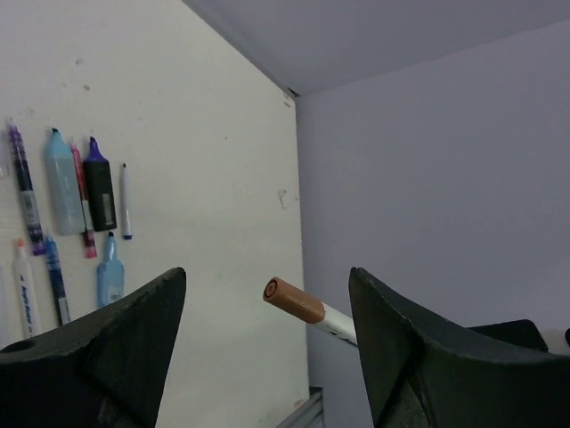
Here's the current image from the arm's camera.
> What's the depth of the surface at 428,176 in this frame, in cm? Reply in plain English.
In camera coordinates, the surface at 428,176 has a depth of 76.3cm.
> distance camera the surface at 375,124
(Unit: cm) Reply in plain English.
The depth of the surface at 375,124 is 83.4cm.
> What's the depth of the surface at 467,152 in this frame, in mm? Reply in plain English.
From the viewpoint of this photo, the surface at 467,152 is 735mm away.
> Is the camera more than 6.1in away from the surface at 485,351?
no
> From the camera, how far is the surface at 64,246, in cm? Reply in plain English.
The surface at 64,246 has a depth from the camera of 33.2cm.
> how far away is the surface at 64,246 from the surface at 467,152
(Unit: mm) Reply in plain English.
The 3D distance between the surface at 467,152 and the surface at 64,246 comes to 737mm.
